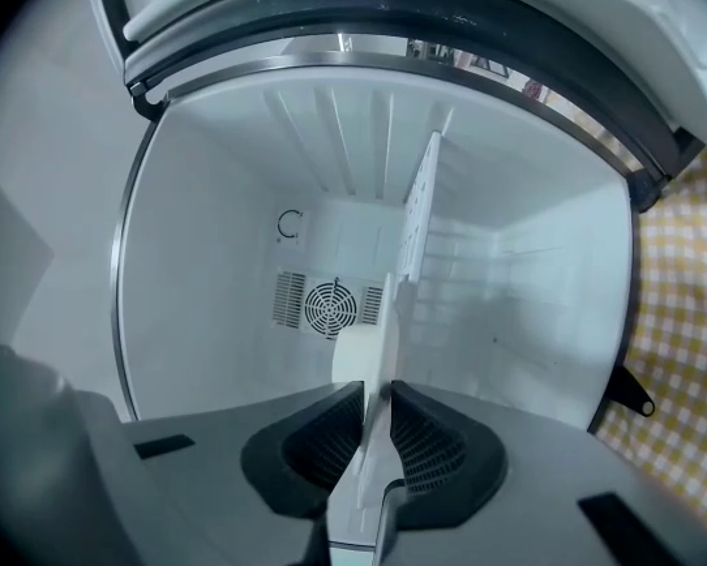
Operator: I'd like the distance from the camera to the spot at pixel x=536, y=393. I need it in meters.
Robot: ~0.141m
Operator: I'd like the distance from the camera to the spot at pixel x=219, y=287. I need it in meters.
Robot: ~0.239m
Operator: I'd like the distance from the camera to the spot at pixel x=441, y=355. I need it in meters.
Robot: ~0.288m
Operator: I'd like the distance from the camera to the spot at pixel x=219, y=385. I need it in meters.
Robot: ~0.247m
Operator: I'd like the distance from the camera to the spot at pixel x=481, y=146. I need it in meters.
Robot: ~0.118m
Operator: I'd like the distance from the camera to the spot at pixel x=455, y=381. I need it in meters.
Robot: ~0.283m
